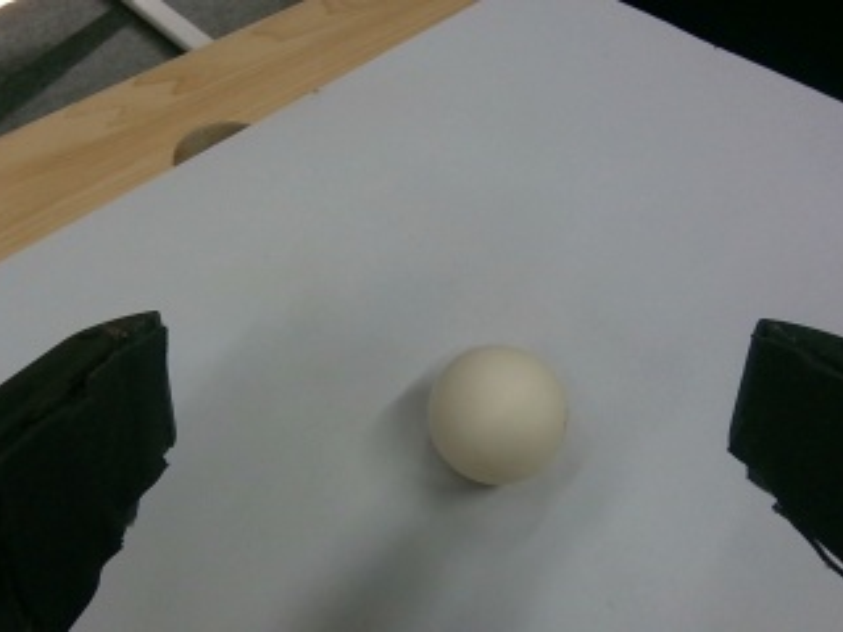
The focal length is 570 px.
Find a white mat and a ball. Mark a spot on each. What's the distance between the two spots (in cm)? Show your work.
White mat: pixel (630, 198), depth ≈ 25.4 cm
Ball: pixel (499, 412), depth ≈ 15.2 cm
Gap in the image plane ≈ 10.9 cm
Depth gap = 25.4 - 15.2 = 10.2 cm
Total distance = √(gap in the image plane² + depth gap²) = √(10.9² + 10.2²) = 14.9 cm
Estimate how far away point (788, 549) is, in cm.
17.1
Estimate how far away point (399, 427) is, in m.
0.18
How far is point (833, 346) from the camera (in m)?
0.07
